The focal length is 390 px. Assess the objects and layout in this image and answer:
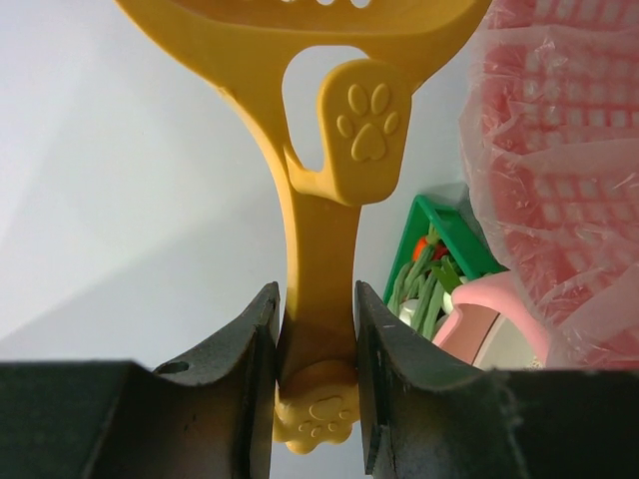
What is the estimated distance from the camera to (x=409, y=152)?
58.2 centimetres

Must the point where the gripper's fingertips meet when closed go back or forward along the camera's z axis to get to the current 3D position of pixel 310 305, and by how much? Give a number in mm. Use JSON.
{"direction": "back", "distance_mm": 36}

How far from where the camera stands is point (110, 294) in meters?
0.69

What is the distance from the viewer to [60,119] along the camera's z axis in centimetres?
49.4

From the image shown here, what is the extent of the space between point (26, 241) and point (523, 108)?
2.309 feet

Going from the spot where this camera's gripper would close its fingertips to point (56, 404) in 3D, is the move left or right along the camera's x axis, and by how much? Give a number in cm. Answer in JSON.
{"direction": "left", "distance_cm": 2.0}

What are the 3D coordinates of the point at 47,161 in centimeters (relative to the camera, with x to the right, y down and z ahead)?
(-37.8, -10.8, 52.5)

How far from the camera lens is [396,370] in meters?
0.07

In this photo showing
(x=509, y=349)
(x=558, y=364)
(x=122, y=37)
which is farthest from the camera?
(x=122, y=37)

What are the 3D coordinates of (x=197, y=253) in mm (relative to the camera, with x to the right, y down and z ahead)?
(-217, 23, 659)

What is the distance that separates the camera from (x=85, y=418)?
0.101 ft

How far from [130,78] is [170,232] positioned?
0.24 m

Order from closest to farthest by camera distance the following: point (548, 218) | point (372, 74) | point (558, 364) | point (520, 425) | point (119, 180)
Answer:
point (520, 425)
point (372, 74)
point (558, 364)
point (548, 218)
point (119, 180)

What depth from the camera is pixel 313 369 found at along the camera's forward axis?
0.396 ft

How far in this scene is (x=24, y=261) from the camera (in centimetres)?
62.3

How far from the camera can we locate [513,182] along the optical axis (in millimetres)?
151

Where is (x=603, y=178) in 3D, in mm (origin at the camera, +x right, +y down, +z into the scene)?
(102, -23, 142)

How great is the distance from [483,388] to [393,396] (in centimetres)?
2.7

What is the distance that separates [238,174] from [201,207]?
0.08m

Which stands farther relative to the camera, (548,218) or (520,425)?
(548,218)

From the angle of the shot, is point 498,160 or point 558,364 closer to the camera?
point 558,364

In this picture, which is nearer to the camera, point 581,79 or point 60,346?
point 581,79

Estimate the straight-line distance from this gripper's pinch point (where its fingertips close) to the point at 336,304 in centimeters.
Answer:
3.4

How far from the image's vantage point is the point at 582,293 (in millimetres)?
125

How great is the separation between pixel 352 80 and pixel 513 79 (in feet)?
0.37

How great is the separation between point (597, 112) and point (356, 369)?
0.457ft

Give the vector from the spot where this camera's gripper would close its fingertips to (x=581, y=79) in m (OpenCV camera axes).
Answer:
(0.103, -0.083, 0.003)
